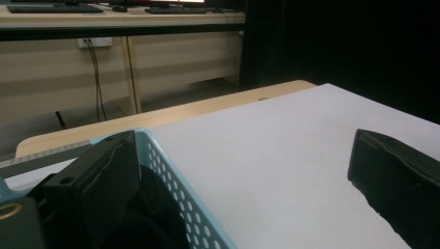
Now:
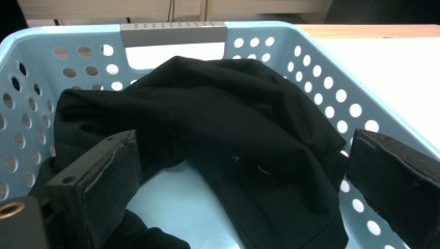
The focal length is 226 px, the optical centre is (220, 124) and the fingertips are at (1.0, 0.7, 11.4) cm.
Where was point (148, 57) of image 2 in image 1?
[30, 178]
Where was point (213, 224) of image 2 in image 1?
out of view
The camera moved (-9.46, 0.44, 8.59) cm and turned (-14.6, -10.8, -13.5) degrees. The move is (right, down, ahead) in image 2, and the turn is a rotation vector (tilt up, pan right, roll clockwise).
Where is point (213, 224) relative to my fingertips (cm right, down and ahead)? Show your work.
In image 1: out of view, so can't triangulate
Depth: about 15.5 cm
Right of the camera = (x - centre x) * depth / focal length = (213 - 220) * 15.5 / 226 = -0.5 cm
Down from the camera = (y - centre y) * depth / focal length = (224 - 124) * 15.5 / 226 = 6.9 cm
Offset = (right, down, depth) - fingertips = (-0.5, 6.9, 15.5) - (1.0, 0.7, 11.4) = (-1.5, 6.2, 4.1) cm
Between the fingers? no
